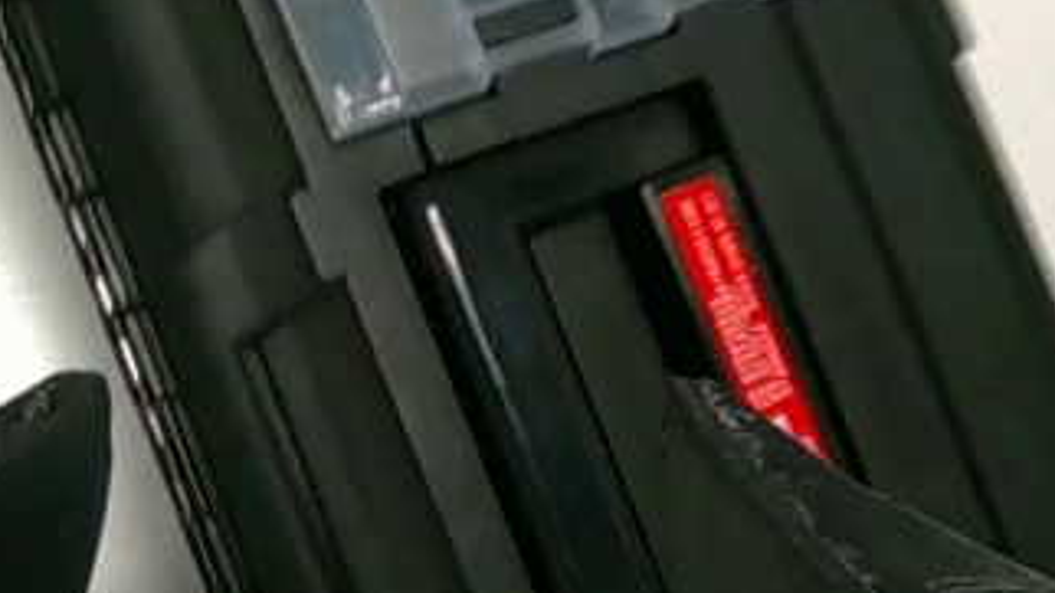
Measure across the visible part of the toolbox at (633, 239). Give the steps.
Physical span ≈ 21.0 cm
Edge pixels: (150, 429), (968, 108)
Span in pixels = √((968 − 150)² + (429 − 108)²) = 879 px
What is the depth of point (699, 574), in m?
0.129
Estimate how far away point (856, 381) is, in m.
0.273
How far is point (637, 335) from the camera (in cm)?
26.7
